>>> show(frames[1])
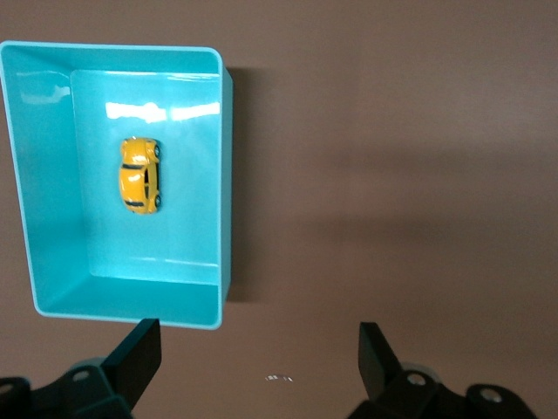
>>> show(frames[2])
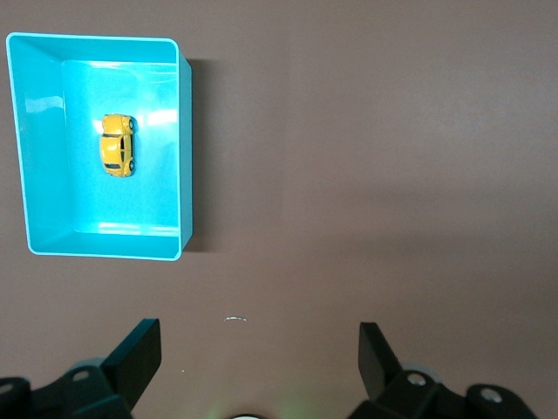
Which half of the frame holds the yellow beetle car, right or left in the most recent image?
left
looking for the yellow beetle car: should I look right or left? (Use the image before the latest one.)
left
